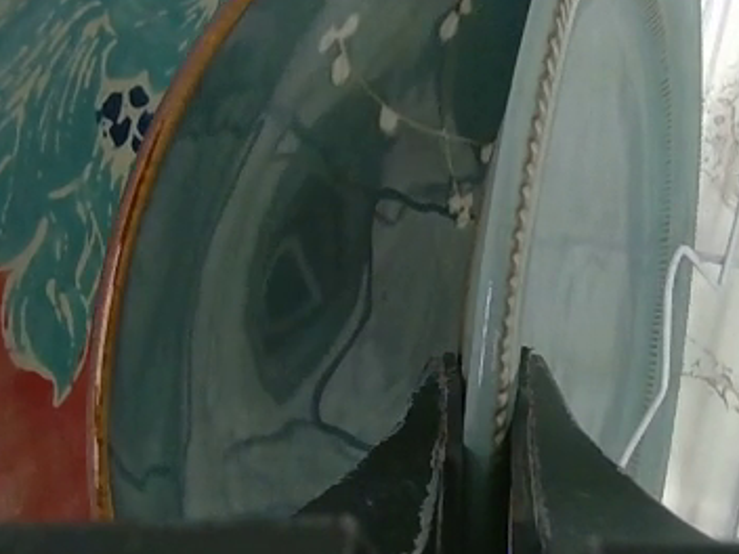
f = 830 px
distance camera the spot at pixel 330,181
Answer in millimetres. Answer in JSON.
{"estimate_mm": 204}
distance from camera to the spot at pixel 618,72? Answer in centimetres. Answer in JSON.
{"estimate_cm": 19.9}
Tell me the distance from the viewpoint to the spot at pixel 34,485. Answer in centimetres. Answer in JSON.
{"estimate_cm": 21.6}
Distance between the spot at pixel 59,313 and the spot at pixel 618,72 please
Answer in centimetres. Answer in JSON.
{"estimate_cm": 15.4}
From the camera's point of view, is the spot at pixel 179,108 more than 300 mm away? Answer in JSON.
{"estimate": false}
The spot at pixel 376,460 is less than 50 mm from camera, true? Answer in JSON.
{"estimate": false}
